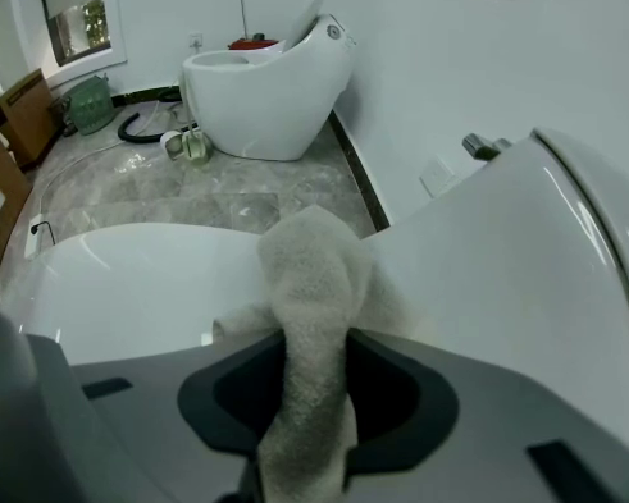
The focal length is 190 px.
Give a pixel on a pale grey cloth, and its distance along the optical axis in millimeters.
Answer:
(309, 328), 90 millimeters

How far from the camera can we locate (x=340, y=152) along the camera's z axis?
0.982 m

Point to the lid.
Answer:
[137,279]

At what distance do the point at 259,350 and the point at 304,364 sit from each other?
0.083 feet

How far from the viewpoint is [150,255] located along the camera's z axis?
13.8 cm

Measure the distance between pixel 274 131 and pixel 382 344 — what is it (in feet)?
2.653

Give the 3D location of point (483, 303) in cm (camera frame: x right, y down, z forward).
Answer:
(13.0, 4.3, 11.8)

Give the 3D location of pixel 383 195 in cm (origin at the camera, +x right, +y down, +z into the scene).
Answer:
(28.0, -22.6, 72.9)

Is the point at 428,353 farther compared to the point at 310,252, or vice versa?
the point at 310,252

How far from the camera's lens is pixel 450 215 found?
152 millimetres

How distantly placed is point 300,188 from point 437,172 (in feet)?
1.764

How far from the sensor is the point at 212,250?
0.148 meters

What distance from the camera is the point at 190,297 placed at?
133 millimetres

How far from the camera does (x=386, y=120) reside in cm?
62.5

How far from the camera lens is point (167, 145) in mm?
655

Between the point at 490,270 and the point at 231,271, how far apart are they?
7.91 inches

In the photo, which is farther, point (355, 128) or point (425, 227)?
point (355, 128)

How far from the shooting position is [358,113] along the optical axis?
2.605ft

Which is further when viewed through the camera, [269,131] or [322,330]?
[269,131]
